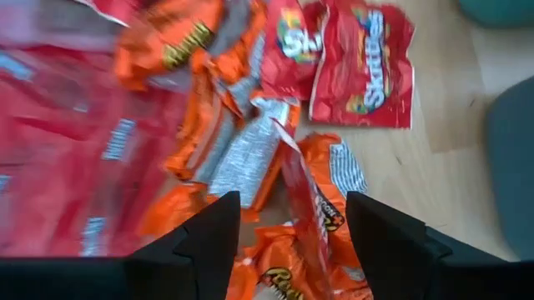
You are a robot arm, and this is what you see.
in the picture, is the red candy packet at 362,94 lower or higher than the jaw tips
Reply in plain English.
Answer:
The red candy packet at 362,94 is higher in the picture.
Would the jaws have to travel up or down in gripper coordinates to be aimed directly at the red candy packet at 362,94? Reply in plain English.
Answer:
Move the gripper up.
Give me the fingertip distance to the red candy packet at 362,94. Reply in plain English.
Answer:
Roughly 8.5 cm.
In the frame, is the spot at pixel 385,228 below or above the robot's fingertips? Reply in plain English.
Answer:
The spot at pixel 385,228 appears below the robot's fingertips in the frame.
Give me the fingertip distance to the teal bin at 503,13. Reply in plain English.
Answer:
Roughly 17.6 cm.
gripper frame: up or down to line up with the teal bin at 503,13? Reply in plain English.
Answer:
Go up.
